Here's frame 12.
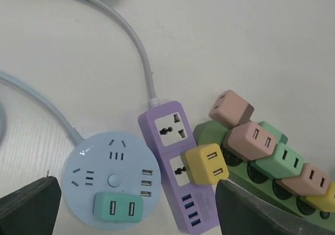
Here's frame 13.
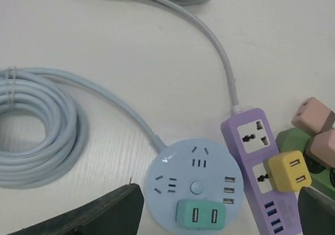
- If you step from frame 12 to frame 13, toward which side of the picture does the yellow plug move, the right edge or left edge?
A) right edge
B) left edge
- A) right edge
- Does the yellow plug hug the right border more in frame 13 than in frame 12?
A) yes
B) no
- A) yes
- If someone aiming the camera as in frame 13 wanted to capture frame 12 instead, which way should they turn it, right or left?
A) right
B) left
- A) right
